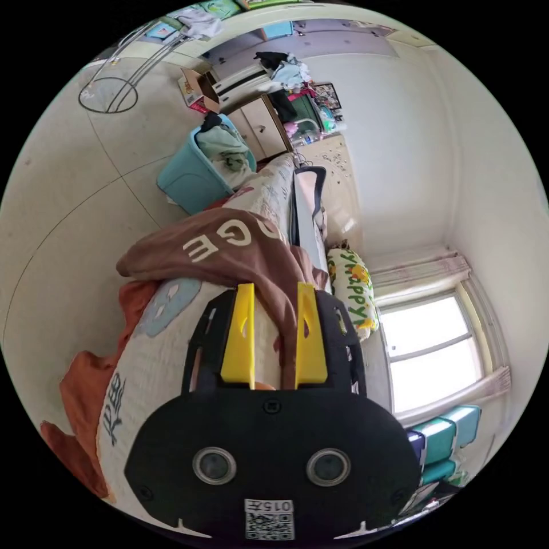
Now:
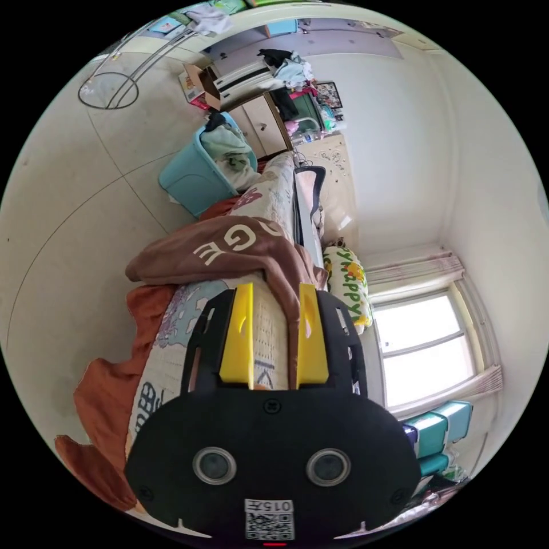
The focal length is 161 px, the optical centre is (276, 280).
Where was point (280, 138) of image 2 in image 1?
[279, 140]
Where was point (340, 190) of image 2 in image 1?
[343, 191]
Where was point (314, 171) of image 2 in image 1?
[315, 171]
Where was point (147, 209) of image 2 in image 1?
[145, 209]
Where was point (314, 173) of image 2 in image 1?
[314, 174]
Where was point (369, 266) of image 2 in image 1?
[374, 268]
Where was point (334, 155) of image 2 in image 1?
[335, 156]
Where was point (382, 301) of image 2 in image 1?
[389, 303]
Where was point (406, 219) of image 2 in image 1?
[410, 219]
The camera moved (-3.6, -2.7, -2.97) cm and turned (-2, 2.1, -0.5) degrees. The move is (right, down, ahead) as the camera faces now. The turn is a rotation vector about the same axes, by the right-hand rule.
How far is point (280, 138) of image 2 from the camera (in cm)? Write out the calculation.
Match in image 1: (279, 140)
Lens distortion: too large to triangulate
Depth ≈ 110.6 cm
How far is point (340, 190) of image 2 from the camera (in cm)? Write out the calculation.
Match in image 1: (343, 191)
Lens distortion: too large to triangulate
Depth ≈ 192.6 cm
